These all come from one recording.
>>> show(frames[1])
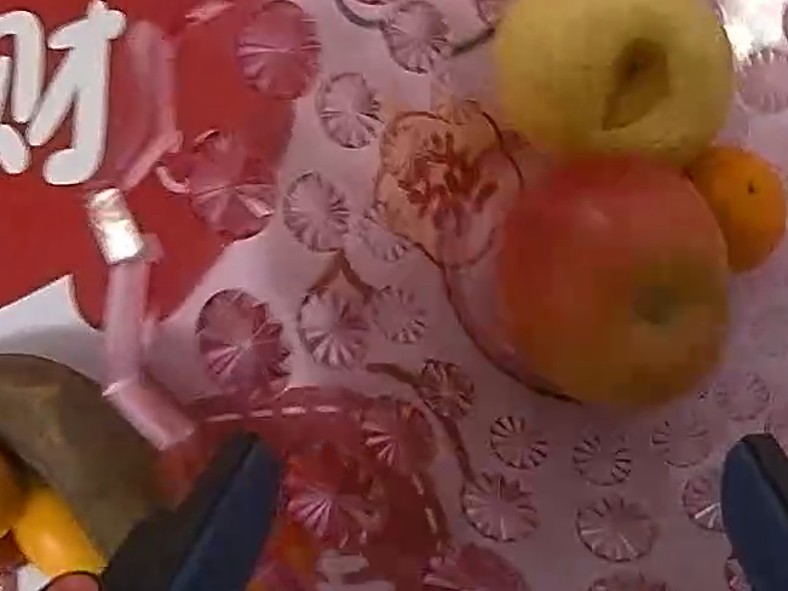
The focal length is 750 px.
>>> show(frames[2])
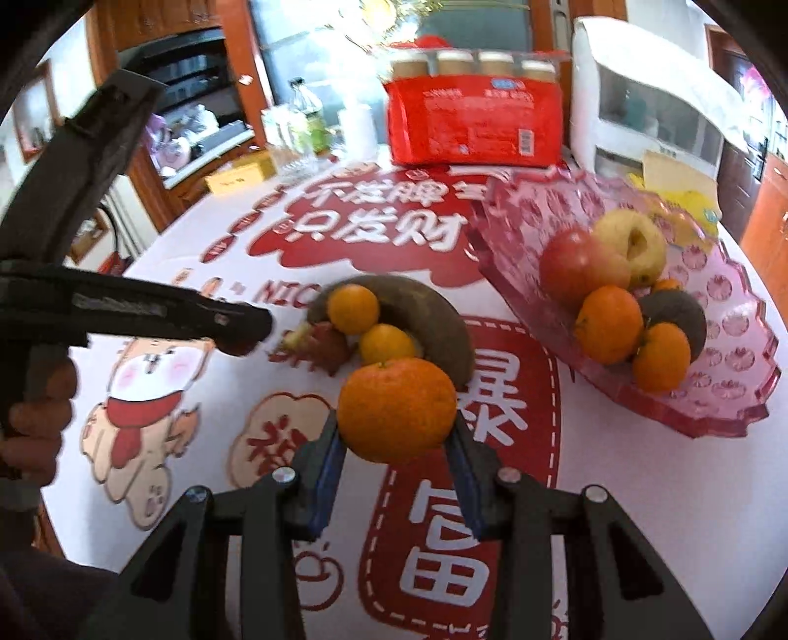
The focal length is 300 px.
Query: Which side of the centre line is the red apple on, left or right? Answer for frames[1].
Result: Right
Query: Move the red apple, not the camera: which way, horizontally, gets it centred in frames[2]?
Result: Left
